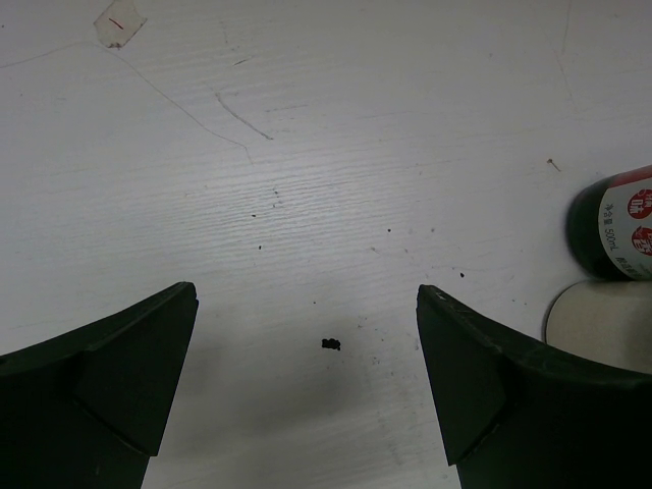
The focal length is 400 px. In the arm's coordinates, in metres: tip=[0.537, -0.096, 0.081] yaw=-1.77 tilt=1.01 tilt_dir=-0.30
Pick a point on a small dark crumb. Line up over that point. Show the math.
Small dark crumb: at (331, 343)
Spot straight below the gripper: (289, 293)
Error right in the image ≈ 0.023 m
Error up in the image ≈ -0.028 m
Image right, in the arm's axes = (cos(yaw), sin(yaw)) = (cos(-1.77), sin(-1.77)) = (-0.198, -0.980)
Image up, in the arm's axes = (-sin(yaw), cos(yaw)) = (0.980, -0.198)
Move = error right × image right + error up × image up = 0.023 × (-0.198, -0.980) + (-0.028) × (0.980, -0.198) = (-0.032, -0.017) m
Target = tip + move = (0.537, -0.096) + (-0.032, -0.017) = (0.505, -0.113) m
Distance to move = √((-0.032)² + (-0.017)²) = 0.036 m
Already lined up (within 0.02 m)? 0.036 ≥ 0.02, so no
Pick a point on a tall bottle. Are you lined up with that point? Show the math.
Tall bottle: at (609, 216)
Spot straight below the gripper: (289, 293)
Error right in the image ≈ 0.165 m
Error up in the image ≈ 0.040 m
Image right, in the arm's axes = (cos(yaw), sin(yaw)) = (cos(-1.77), sin(-1.77)) = (-0.198, -0.980)
Image up, in the arm's axes = (-sin(yaw), cos(yaw)) = (0.980, -0.198)
Move = error right × image right + error up × image up = 0.165 × (-0.198, -0.980) + 0.040 × (0.980, -0.198) = (0.007, -0.170) m
Target = tip + move = (0.537, -0.096) + (0.007, -0.170) = (0.544, -0.266) m
Distance to move = √(0.007² + (-0.170)²) = 0.170 m
Lined up (within 0.02 m)? 0.170 ≥ 0.02, so no
